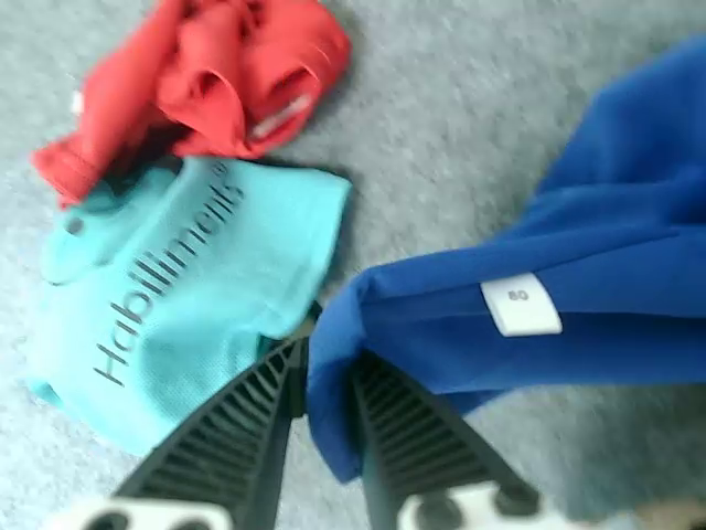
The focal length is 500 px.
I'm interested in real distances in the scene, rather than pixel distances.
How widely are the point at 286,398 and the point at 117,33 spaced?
369 mm

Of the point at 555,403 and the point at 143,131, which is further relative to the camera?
the point at 143,131

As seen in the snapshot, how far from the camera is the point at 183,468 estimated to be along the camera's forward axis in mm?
84

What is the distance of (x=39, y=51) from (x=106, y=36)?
8.1 cm

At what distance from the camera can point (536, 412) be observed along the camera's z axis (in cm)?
23.0

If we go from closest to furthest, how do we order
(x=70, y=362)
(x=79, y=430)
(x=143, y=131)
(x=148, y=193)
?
(x=70, y=362), (x=148, y=193), (x=143, y=131), (x=79, y=430)

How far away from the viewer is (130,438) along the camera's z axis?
0.816 feet

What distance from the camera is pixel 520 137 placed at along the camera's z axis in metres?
0.246

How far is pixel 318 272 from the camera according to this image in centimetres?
25.1

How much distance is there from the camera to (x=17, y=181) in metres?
0.412

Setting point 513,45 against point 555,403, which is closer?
point 555,403

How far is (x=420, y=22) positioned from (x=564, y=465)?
0.235 metres

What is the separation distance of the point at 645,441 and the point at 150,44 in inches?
12.08

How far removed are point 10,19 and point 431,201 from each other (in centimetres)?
43.0

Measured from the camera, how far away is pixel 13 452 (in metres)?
0.376

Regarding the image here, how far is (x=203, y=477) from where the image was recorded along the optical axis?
8.2 cm

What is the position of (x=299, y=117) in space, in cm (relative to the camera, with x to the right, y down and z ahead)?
(-2.7, -7.8, 26.1)

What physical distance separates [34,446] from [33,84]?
0.946 ft

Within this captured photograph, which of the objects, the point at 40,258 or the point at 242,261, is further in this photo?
the point at 40,258

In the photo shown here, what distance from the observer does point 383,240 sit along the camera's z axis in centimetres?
27.1

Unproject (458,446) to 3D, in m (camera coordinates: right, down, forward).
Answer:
(0.019, 0.032, 0.089)

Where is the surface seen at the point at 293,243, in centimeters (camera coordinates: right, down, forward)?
(-3.0, -1.2, 25.8)

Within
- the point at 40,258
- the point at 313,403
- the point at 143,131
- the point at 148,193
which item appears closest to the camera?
the point at 313,403
